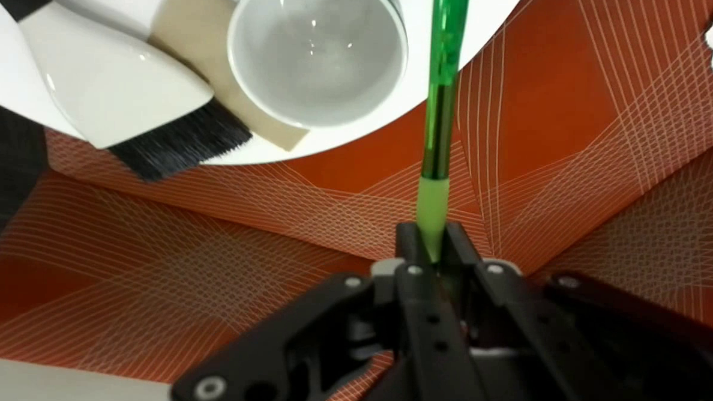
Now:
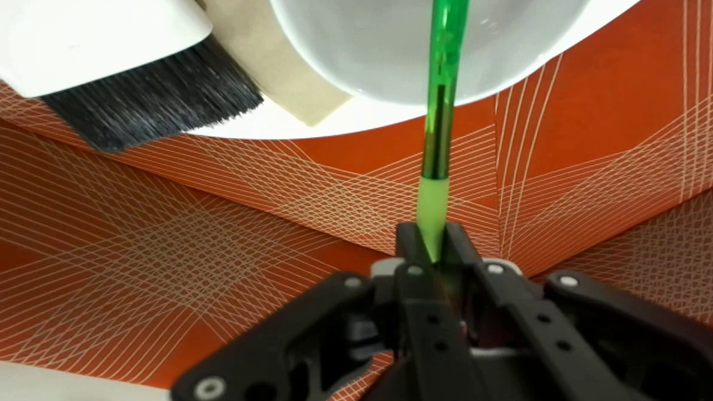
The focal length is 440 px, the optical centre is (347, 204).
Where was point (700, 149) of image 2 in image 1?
[643, 144]
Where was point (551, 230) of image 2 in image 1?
[533, 229]
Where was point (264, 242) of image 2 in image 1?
[280, 259]
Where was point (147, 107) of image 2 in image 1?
[177, 148]
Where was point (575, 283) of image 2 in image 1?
on the gripper
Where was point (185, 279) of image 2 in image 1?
[215, 293]
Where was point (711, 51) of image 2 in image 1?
[625, 64]
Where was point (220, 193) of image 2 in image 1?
[240, 221]
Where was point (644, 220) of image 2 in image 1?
[615, 213]
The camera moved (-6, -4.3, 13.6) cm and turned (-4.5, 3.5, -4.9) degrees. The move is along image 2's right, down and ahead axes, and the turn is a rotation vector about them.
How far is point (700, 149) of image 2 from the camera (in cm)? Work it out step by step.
Same point in image 1: (643, 144)
Lens distortion: small
Corrected for the turn = (643, 144) rotated by (4.5, -3.5, 4.9) degrees = (614, 135)
Disparity in x = 614 - 700 = -86 px
Pixels from centre = 614 - 347 = 267 px
Depth = (focal length * move right - pixels from centre * move ahead) / disparity = (440 * (-6) - 267 * 13.6) / (-86) = (-2640 - 3631.2) / (-86) = -6271.2 / (-86) = 72.9 cm
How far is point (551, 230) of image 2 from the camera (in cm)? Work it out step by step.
Same point in image 1: (533, 229)
Lens distortion: small
Corrected for the turn = (533, 229) rotated by (4.5, -3.5, 4.9) degrees = (500, 209)
Disparity in x = 500 - 551 = -51 px
Pixels from centre = 500 - 347 = 153 px
Depth = (focal length * move right - pixels from centre * move ahead) / disparity = (440 * (-6) - 153 * 13.6) / (-51) = (-2640 - 2080.8) / (-51) = -4720.8 / (-51) = 92.6 cm
